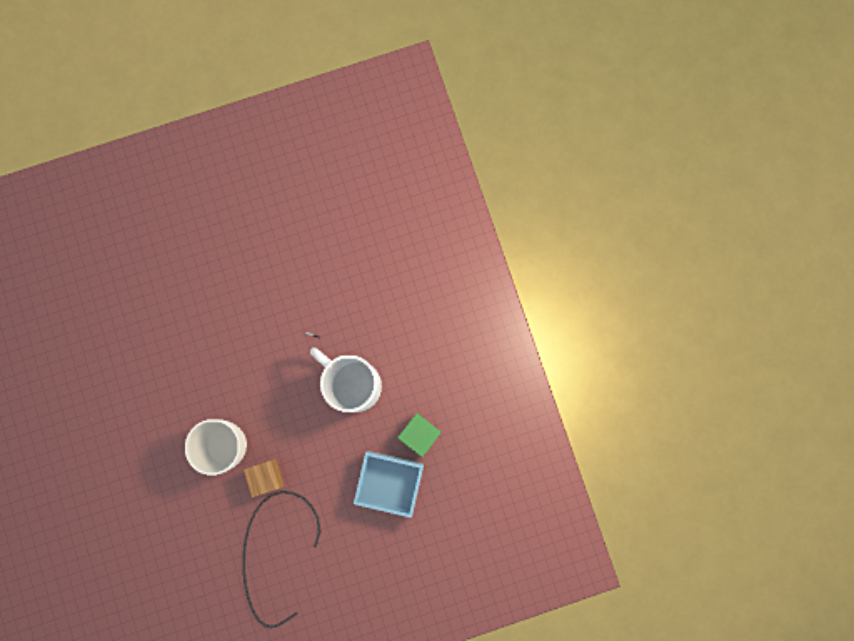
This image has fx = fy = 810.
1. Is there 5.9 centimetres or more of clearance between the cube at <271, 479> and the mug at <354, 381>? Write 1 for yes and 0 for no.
1
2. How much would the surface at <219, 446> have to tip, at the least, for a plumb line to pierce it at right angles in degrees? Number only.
1
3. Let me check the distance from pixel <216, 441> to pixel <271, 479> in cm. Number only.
10.3
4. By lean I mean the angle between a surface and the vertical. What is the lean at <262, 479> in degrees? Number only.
90
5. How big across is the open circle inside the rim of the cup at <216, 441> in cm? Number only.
6.6
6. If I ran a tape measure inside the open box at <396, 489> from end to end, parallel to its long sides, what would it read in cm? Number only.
7.1
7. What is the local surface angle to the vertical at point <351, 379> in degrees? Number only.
90
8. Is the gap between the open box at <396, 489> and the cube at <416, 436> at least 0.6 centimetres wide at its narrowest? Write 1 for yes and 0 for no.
1
